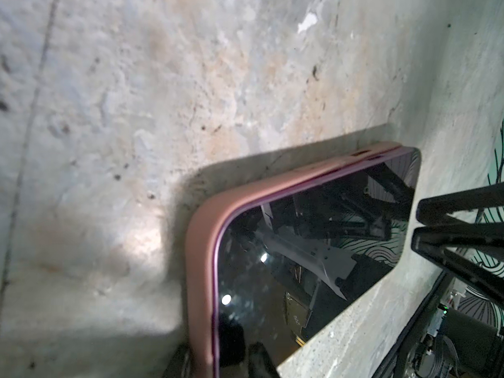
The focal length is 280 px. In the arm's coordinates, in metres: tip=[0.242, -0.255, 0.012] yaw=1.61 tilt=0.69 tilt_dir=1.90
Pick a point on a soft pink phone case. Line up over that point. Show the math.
Soft pink phone case: at (213, 215)
Where the gripper would land: (215, 358)
Offset right in the image ≈ -0.002 m
Offset up in the image ≈ 0.048 m
Image right, in the arm's axes = (cos(yaw), sin(yaw)) = (cos(1.61), sin(1.61)) = (-0.039, 0.999)
Image up, in the arm's axes = (-sin(yaw), cos(yaw)) = (-0.999, -0.039)
Move = offset right × image right + offset up × image up = -0.002 × (-0.039, 0.999) + 0.048 × (-0.999, -0.039) = (-0.048, -0.004) m
New position = tip + move = (0.242, -0.255) + (-0.048, -0.004) = (0.194, -0.259) m
Length of the move = √((-0.048)² + (-0.004)²) = 0.048 m
Lined up before the move (within 0.02 m)? 0.048 ≥ 0.02, so no
